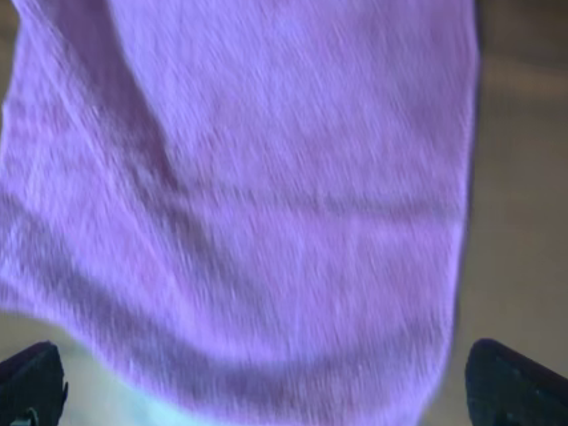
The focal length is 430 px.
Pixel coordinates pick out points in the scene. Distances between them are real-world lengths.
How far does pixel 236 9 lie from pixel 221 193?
100 millimetres

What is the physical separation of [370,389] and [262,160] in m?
0.143

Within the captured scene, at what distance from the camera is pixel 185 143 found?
0.812 feet

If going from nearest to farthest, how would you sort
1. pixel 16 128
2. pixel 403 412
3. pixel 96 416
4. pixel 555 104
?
pixel 555 104
pixel 403 412
pixel 16 128
pixel 96 416

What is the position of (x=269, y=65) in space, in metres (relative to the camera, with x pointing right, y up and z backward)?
(-0.008, 0.079, -0.232)

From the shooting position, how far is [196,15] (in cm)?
23.6

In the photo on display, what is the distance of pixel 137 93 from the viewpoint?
0.249 metres

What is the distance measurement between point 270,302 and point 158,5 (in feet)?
0.593

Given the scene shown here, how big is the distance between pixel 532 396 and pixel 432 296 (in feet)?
0.534

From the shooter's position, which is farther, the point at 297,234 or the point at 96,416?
the point at 96,416

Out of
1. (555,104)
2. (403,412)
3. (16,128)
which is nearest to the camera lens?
(555,104)

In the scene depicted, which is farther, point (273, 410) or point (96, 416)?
point (96, 416)

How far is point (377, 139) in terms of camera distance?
22.7 centimetres

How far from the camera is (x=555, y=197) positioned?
21.5 centimetres

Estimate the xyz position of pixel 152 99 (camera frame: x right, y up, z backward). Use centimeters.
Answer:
(-7.7, 6.6, -24.8)

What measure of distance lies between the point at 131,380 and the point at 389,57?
0.233 metres

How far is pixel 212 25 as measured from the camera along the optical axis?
9.24 inches

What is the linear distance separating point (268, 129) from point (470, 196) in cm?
11.0

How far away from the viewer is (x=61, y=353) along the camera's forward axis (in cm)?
28.8

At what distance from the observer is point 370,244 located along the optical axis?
9.27 inches

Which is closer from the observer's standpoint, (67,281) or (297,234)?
(297,234)

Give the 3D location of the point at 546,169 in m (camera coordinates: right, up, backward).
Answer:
(0.126, 0.021, -0.214)

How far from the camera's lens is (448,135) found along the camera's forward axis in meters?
0.220
